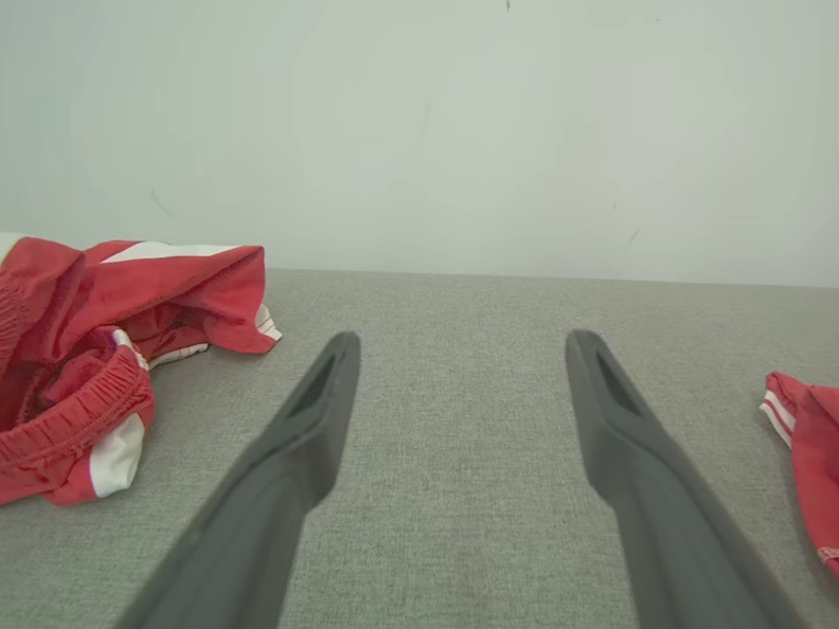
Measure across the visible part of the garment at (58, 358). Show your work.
Actual size ≈ 12.5 cm
Edge pixels: (58, 244), (58, 503)
Apparent size = 503 - 244 = 259 px
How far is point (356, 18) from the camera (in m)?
0.525
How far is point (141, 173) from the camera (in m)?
0.583
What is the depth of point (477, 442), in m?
0.268
